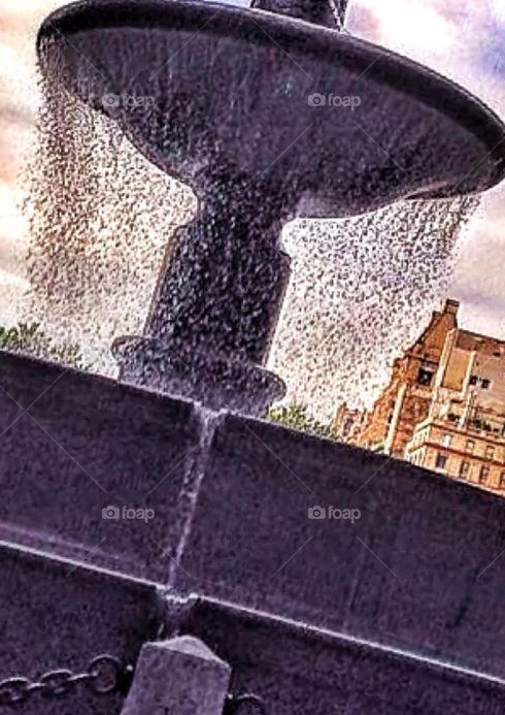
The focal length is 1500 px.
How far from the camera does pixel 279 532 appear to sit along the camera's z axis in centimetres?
594

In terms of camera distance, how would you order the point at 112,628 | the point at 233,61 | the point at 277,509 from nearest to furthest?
1. the point at 112,628
2. the point at 277,509
3. the point at 233,61

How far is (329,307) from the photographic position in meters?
10.6

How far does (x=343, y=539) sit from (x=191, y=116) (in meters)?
3.57

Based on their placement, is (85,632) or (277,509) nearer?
(85,632)

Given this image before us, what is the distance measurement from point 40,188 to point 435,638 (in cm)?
535

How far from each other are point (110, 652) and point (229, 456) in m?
1.34

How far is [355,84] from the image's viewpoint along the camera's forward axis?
8266mm

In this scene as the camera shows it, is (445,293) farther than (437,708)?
Yes

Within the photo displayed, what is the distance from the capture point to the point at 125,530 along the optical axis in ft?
19.4

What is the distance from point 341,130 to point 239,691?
14.4 feet

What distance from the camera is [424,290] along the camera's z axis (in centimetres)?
1040

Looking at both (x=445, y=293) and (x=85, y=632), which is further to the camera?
(x=445, y=293)

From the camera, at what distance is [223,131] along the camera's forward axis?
8683 mm

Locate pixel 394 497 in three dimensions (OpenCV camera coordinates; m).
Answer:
(0.57, 0.56, 6.09)

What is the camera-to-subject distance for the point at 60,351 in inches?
513

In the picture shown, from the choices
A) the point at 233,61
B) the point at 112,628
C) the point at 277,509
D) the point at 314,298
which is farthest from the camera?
the point at 314,298

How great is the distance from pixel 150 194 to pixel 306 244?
3.70 feet

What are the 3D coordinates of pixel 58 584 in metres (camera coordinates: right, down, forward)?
(-0.62, 0.72, 4.88)

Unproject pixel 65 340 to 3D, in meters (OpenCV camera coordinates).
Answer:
(-1.40, -0.13, 11.30)

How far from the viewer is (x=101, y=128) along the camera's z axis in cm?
978

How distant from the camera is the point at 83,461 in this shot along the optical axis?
6.00 meters

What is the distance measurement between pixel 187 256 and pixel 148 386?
2.80 feet
